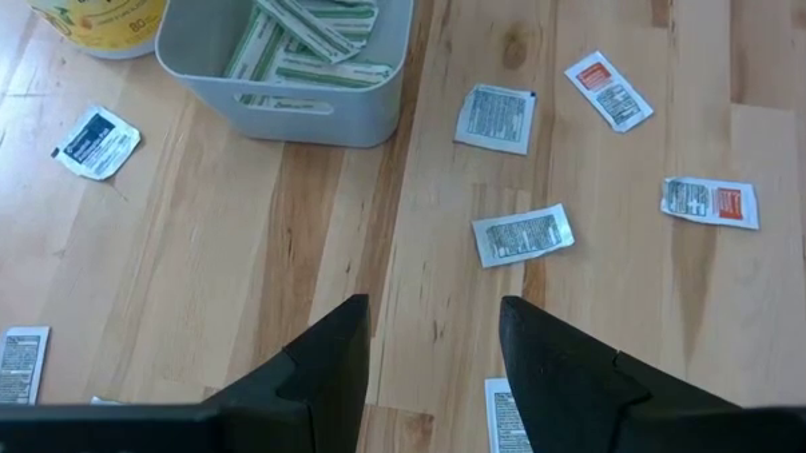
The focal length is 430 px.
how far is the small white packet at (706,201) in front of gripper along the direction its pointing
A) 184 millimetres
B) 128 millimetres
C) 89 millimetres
A) 184 millimetres
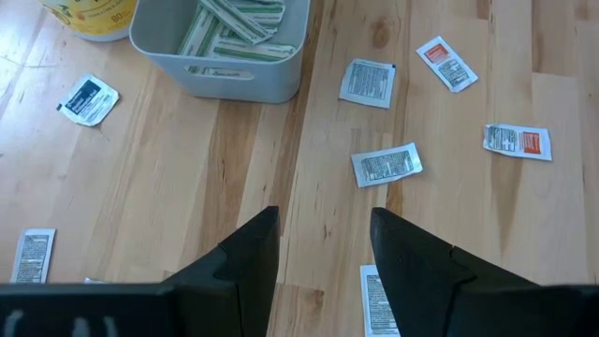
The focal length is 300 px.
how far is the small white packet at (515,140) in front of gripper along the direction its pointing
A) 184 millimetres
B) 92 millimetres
A) 184 millimetres
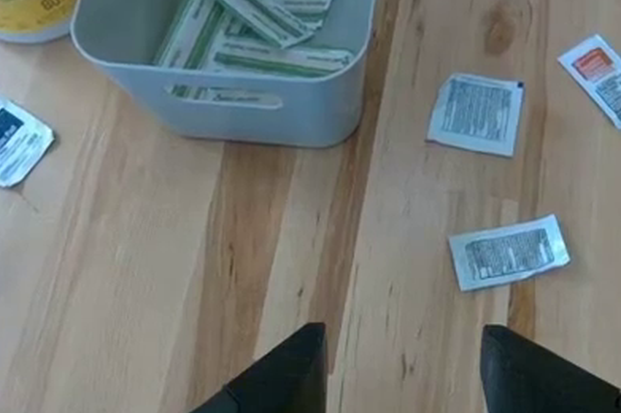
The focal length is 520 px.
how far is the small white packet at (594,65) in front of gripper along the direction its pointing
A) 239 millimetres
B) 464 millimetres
A) 239 millimetres
